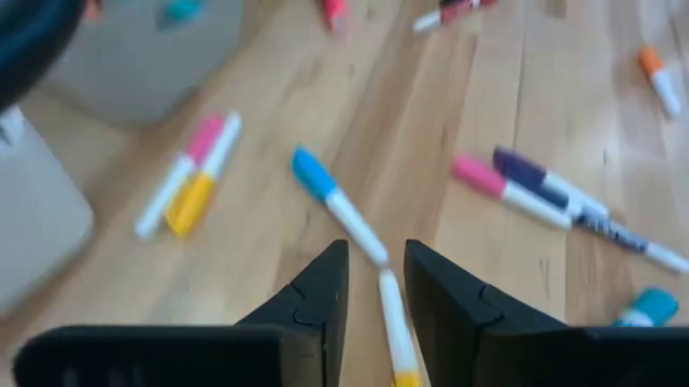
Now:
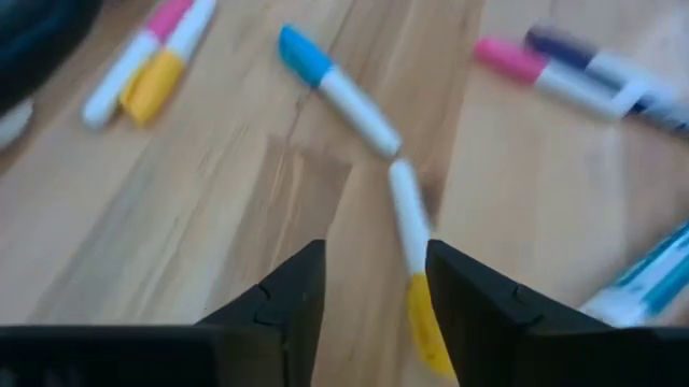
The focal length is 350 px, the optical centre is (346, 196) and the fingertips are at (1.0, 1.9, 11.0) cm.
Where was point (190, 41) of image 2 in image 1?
[219, 163]
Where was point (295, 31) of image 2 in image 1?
[306, 152]
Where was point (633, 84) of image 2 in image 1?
[573, 200]
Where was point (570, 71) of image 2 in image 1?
[527, 188]
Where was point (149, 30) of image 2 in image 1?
[187, 155]
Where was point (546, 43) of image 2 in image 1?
[509, 164]
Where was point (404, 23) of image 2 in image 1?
[393, 142]
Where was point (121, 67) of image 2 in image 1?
[164, 187]
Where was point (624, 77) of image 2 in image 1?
[569, 195]
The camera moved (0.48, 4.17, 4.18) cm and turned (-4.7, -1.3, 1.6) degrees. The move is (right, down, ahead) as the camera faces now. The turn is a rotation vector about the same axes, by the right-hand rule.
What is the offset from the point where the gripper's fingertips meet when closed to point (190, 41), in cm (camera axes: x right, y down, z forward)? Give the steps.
Match in image 1: (219, 163)
Lens distortion: small
Without the rotation = (219, 163) rotated by (4.7, 1.3, -1.6) degrees = (225, 138)
Shift in y = 138 - 41 = 97 px
Pixels from centre = 138 - 196 = -58 px
Depth = (focal length * move down - pixels from centre * move ahead) / shift = (350 * 4.17 - (-58) * 4.18) / 97 = (1459.5 - (-242.44)) / 97 = 1701.94 / 97 = 17.5 cm
Right of the camera ~ -7.9 cm
Down from the camera ~ -7.9 cm
From the fingertips = (right, down, depth) - fingertips = (-7.9, -7.9, 17.5) - (1.0, 1.9, 11.0) = (-8.9, -9.8, 6.5) cm
Is that point where the fingertips would close? no
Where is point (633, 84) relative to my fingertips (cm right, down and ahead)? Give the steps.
Match in image 1: (573, 200)
Lens distortion: small
Without the rotation = (573, 200) rotated by (4.7, 1.3, -1.6) degrees = (585, 165)
Shift in y = 165 - 84 = 81 px
Pixels from centre = 165 - 196 = -31 px
Depth = (focal length * move down - pixels from centre * move ahead) / shift = (350 * 4.17 - (-31) * 4.18) / 81 = (1459.5 - (-129.58)) / 81 = 1589.08 / 81 = 19.6 cm
Right of the camera ~ 16.3 cm
Down from the camera ~ -6.4 cm
From the fingertips = (right, down, depth) - fingertips = (16.3, -6.4, 19.6) - (1.0, 1.9, 11.0) = (15.3, -8.3, 8.6) cm
Is that point where the fingertips would close? no
